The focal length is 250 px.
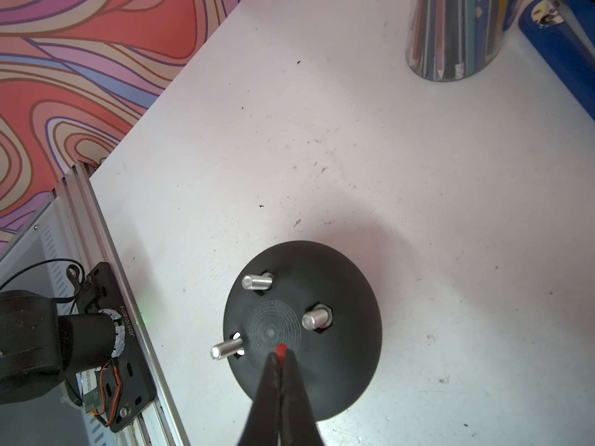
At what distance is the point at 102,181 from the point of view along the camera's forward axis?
40.9cm

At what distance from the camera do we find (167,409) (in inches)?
10.94

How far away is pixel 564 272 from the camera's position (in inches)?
8.22

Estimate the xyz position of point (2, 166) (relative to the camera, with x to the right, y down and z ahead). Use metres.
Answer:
(-0.484, -0.086, 0.379)

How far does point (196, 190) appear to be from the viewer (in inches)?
13.32

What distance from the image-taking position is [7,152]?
0.37 meters

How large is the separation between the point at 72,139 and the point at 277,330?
1.681 ft

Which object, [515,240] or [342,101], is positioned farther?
[342,101]

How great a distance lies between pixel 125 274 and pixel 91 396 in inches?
5.62

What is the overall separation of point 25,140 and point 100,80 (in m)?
0.15

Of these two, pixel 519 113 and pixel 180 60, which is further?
pixel 180 60

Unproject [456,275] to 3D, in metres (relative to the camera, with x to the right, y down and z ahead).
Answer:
(0.139, 0.043, 0.229)

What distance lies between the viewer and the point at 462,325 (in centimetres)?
21.9

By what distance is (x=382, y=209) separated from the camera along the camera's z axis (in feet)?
0.85

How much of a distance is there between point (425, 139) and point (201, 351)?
327 mm

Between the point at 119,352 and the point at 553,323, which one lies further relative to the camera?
the point at 119,352

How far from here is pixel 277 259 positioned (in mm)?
167
